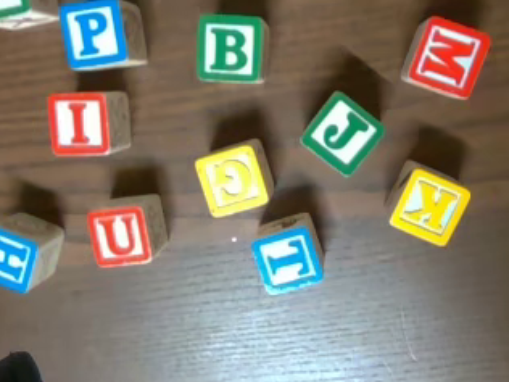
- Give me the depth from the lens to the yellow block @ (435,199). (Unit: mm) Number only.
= 250
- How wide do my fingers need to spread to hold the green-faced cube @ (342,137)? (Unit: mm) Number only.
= 31
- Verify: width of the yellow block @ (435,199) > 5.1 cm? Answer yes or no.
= no
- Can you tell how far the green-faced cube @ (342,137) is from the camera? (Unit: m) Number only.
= 0.249
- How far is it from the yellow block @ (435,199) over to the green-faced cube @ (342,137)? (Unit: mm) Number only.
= 54
